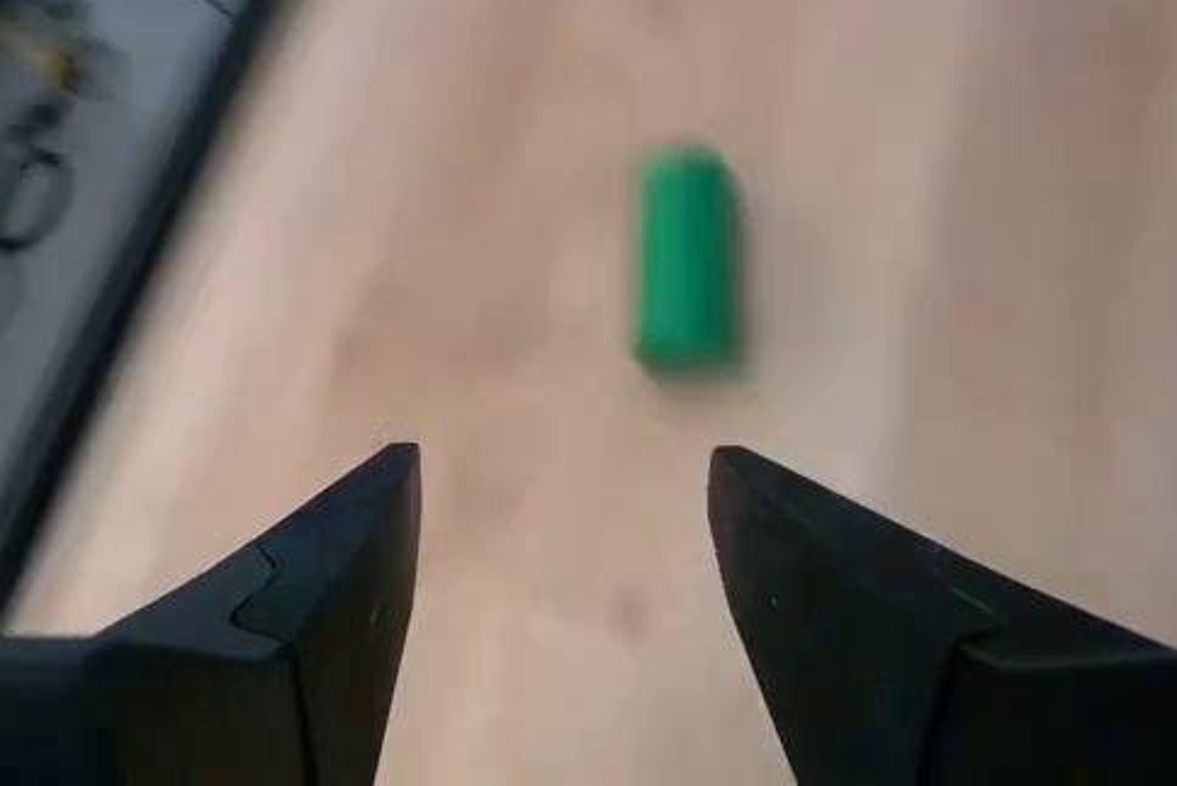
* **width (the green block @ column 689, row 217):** 1.1 in
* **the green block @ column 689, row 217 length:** 2.6 in
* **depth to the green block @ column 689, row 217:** 8.9 in
